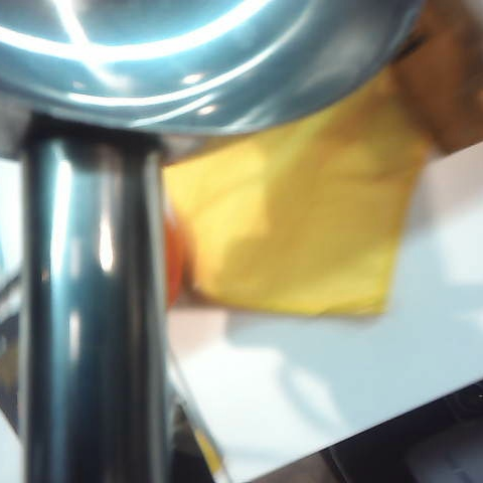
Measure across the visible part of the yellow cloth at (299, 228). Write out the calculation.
True span ≈ 13.5 cm
Endpoints: (192, 275), (416, 177)
Span in the image = sqrt((416 - 192)^2 + (275 - 177)^2) = 244 px
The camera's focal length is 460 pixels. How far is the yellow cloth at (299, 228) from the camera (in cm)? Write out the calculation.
Distance from the camera = focal length * true span / span in the image = 460 * 13.5 / 244 = 25.5 cm
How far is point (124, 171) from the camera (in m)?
0.07
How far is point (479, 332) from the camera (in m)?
0.25
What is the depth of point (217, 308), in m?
0.27
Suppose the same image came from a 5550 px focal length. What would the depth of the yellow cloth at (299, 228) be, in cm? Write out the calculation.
Distance from the camera = focal length * true span / span in the image = 5550 * 13.5 / 244 = 307.1 cm
